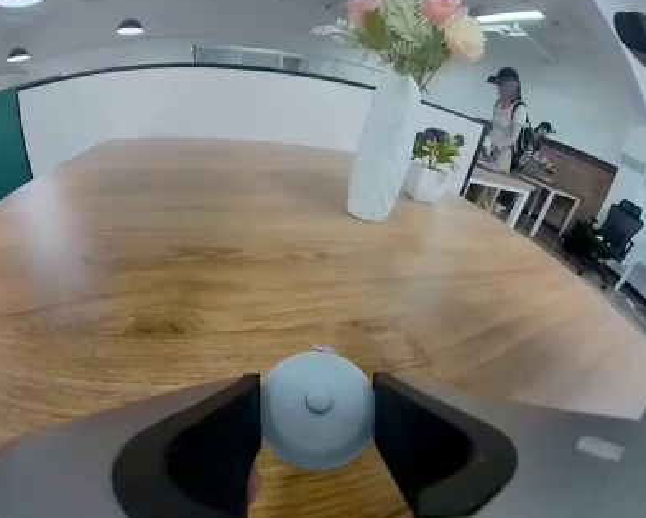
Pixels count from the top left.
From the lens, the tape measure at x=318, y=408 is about 3in away.
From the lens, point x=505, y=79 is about 59in away.
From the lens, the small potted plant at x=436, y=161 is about 18in away.
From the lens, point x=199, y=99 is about 24in away.
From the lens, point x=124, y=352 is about 5in away.
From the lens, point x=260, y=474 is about 4in away.
